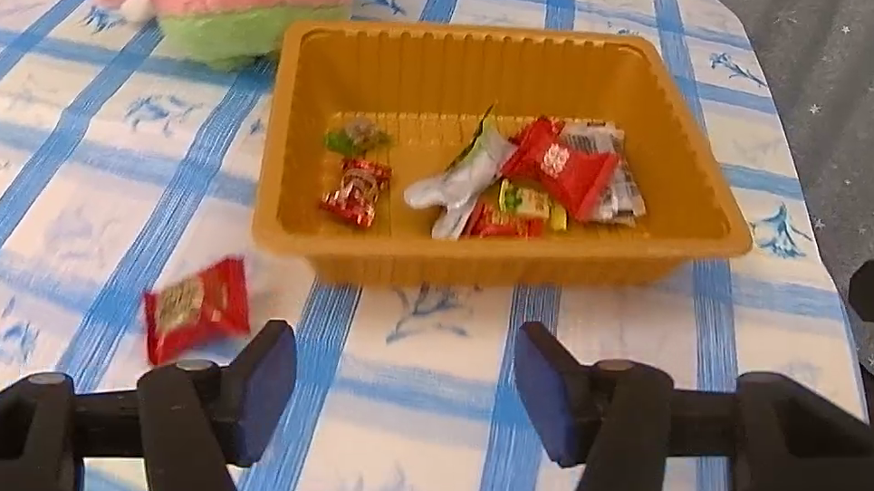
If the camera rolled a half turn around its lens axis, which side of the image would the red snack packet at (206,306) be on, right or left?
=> right
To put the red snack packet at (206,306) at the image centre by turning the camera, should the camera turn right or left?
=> left
